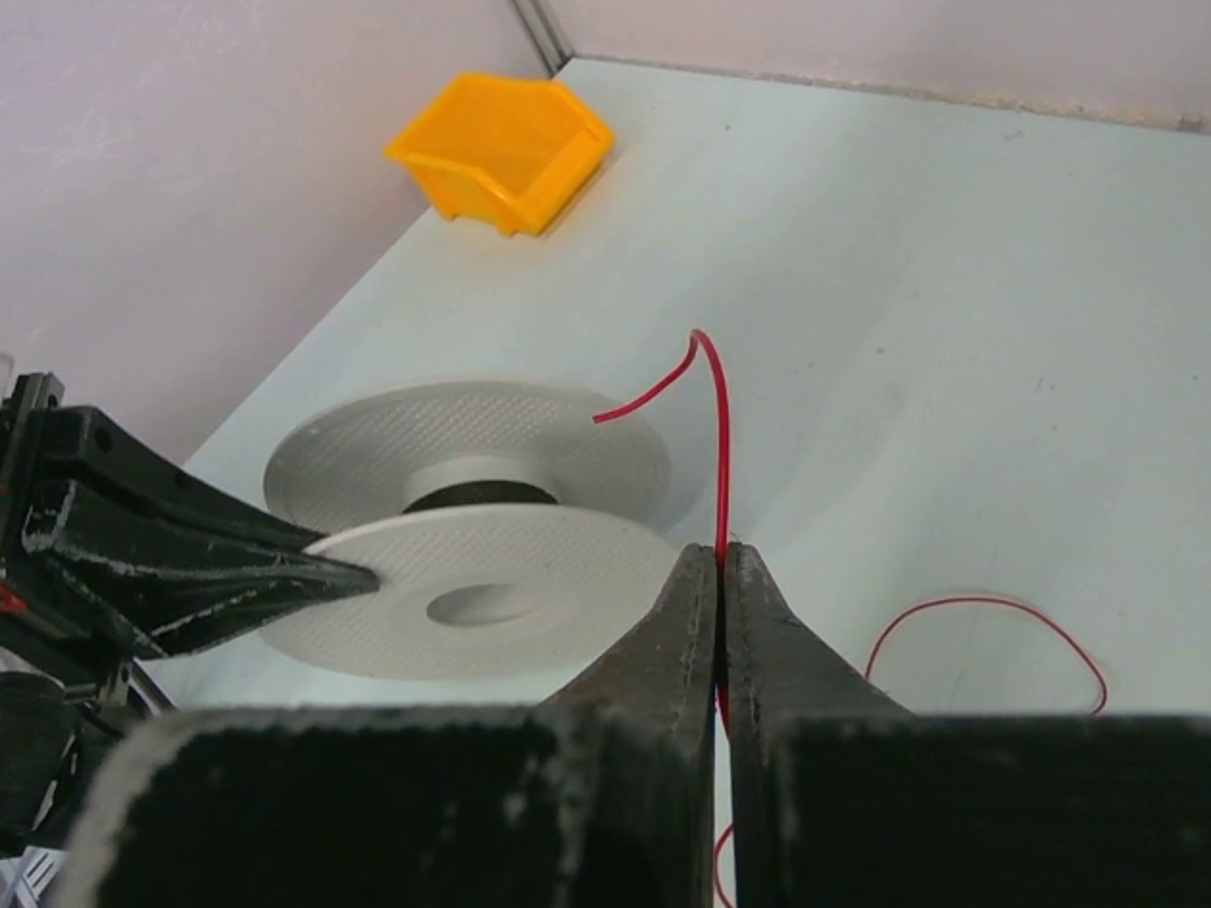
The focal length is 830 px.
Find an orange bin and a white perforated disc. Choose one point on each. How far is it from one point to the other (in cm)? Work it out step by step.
Orange bin: at (494, 145), depth: about 77.4 cm
White perforated disc: at (421, 437), depth: about 38.0 cm
Gap across the image: about 29.8 cm
Depth gap = 77.4 - 38.0 = 39.4 cm
Straight-line distance = sqrt(gap across the image^2 + depth gap^2) = sqrt(29.8^2 + 39.4^2) = 49.4 cm
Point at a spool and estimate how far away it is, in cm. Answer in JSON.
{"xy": [489, 601], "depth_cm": 37.9}
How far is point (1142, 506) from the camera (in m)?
0.441
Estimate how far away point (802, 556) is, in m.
0.489
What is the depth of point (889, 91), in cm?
70.5
